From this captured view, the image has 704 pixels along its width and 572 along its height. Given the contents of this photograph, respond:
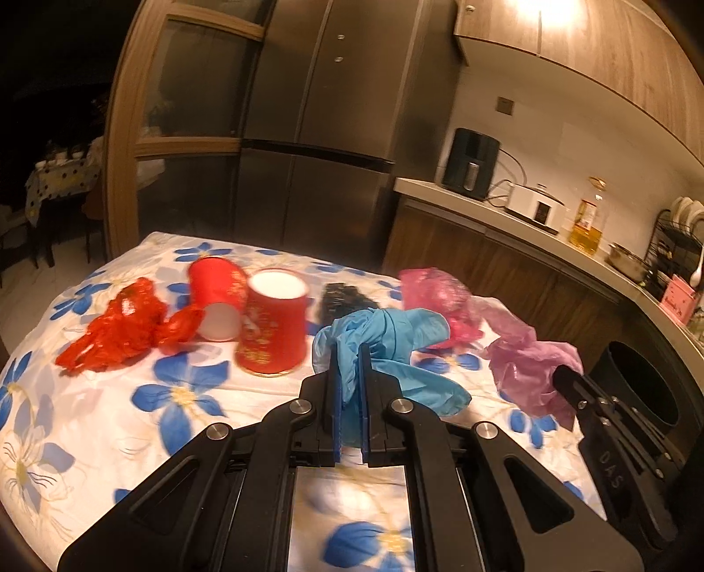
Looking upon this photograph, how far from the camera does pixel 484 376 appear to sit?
0.292 m

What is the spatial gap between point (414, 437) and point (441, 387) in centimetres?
7.4

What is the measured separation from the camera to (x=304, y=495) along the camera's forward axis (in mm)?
143

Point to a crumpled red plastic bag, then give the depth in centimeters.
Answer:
(119, 326), 16.7 centimeters

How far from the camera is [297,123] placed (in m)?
0.850

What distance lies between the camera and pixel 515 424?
0.228m

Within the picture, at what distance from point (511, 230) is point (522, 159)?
646mm

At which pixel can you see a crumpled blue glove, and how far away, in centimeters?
(387,348), 12.7 centimeters

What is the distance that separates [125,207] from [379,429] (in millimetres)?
1123

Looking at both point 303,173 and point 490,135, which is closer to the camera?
point 303,173

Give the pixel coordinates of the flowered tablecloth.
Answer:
[110,418]

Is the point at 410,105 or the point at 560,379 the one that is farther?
the point at 410,105

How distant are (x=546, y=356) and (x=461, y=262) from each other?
78.2 centimetres

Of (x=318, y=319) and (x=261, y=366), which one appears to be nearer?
(x=261, y=366)

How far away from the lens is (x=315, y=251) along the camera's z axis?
99.3cm

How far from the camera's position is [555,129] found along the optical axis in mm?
885

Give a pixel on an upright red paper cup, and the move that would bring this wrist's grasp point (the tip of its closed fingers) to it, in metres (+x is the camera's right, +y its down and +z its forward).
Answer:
[273,321], offset (-0.061, -0.008, 0.080)

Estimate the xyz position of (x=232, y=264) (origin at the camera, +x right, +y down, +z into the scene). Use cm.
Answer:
(-13.5, -2.7, 29.2)

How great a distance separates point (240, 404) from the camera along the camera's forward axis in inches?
7.73

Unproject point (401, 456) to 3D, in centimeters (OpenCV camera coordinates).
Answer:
(1.4, 4.7, 6.5)

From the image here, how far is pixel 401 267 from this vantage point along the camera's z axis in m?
0.991
